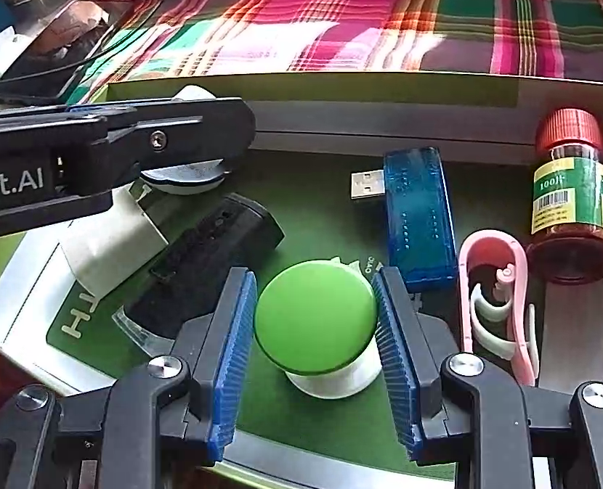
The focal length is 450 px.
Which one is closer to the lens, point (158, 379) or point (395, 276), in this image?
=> Point (158, 379).
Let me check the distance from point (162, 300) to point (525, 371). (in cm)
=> 11 cm.
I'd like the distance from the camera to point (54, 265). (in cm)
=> 20 cm.
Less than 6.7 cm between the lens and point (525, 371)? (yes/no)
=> No.
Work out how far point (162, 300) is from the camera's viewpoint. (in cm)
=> 15 cm.
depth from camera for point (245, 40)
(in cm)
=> 27 cm.
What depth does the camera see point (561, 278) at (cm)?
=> 13 cm.
